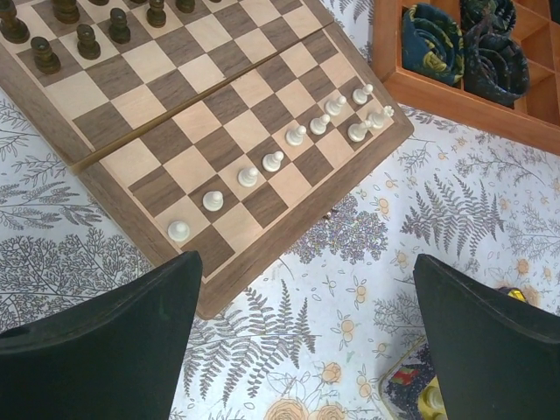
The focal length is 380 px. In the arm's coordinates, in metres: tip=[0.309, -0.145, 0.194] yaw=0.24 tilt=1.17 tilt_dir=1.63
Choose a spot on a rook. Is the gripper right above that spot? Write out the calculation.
Rook: at (15, 32)
Spot straight below the gripper: (228, 286)
Gap right in the image: about -0.164 m
Gap up in the image: about 0.170 m
Image right, in the arm's axes = (cos(yaw), sin(yaw)) = (cos(0.24), sin(0.24)) = (0.971, 0.238)
Image up, in the arm's axes = (-sin(yaw), cos(yaw)) = (-0.238, 0.971)
Move = gap right * image right + gap up * image up = -0.164 * (0.971, 0.238) + 0.170 * (-0.238, 0.971) = (-0.200, 0.126) m
Target = tip + move = (0.309, -0.145) + (-0.200, 0.126) = (0.109, -0.019) m
Length of the move = sqrt((-0.200)^2 + 0.126^2) = 0.236 m
Lined up (within 0.02 m)? 0.236 >= 0.02, so no
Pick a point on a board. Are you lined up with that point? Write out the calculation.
Board: at (150, 183)
Spot straight below the gripper: (228, 286)
Gap right in the image: about -0.065 m
Gap up in the image: about 0.075 m
Image right, in the arm's axes = (cos(yaw), sin(yaw)) = (cos(0.24), sin(0.24)) = (0.971, 0.238)
Image up, in the arm's axes = (-sin(yaw), cos(yaw)) = (-0.238, 0.971)
Move = gap right * image right + gap up * image up = -0.065 * (0.971, 0.238) + 0.075 * (-0.238, 0.971) = (-0.081, 0.057) m
Target = tip + move = (0.309, -0.145) + (-0.081, 0.057) = (0.228, -0.088) m
Length of the move = sqrt((-0.081)^2 + 0.057^2) = 0.099 m
Lined up (within 0.02 m)? 0.099 >= 0.02, so no
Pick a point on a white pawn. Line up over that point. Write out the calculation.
White pawn: at (360, 94)
Spot straight below the gripper: (228, 286)
Gap right in the image: about 0.119 m
Gap up in the image: about 0.194 m
Image right, in the arm's axes = (cos(yaw), sin(yaw)) = (cos(0.24), sin(0.24)) = (0.971, 0.238)
Image up, in the arm's axes = (-sin(yaw), cos(yaw)) = (-0.238, 0.971)
Move = gap right * image right + gap up * image up = 0.119 * (0.971, 0.238) + 0.194 * (-0.238, 0.971) = (0.069, 0.217) m
Target = tip + move = (0.309, -0.145) + (0.069, 0.217) = (0.378, 0.072) m
Length of the move = sqrt(0.069^2 + 0.217^2) = 0.228 m
Already lined up (within 0.02 m)? 0.228 >= 0.02, so no
